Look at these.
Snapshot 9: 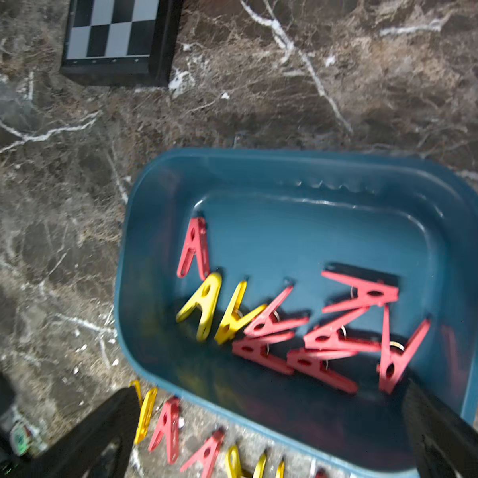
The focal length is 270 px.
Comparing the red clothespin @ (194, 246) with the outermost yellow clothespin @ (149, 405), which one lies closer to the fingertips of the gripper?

red clothespin

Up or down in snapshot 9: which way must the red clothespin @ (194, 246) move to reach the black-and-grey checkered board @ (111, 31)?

up

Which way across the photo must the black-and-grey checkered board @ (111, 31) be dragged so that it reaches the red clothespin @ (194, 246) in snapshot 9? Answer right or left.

right

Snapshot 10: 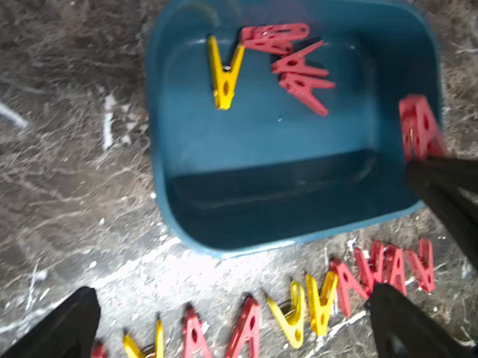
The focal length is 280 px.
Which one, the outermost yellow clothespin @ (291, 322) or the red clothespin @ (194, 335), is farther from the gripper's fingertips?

outermost yellow clothespin

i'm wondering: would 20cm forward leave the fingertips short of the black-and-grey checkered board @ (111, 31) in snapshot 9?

yes

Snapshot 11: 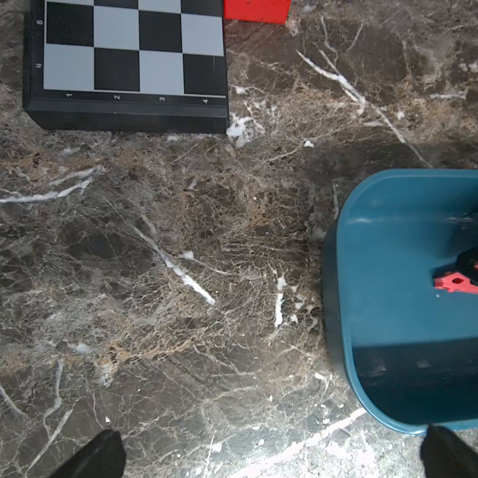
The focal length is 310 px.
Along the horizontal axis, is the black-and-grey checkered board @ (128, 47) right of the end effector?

no

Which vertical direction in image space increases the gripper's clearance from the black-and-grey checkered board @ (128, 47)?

down

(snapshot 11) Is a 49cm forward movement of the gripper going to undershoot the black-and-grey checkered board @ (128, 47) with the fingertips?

no

